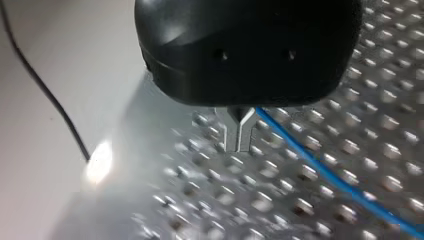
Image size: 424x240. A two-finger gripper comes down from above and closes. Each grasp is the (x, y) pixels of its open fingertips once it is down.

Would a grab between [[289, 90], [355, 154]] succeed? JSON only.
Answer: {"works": false, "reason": "misses"}

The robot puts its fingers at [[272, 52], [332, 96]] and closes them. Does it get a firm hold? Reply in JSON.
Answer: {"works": false, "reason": "misses"}

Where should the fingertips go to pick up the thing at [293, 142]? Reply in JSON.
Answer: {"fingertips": [[241, 131], [310, 144]]}

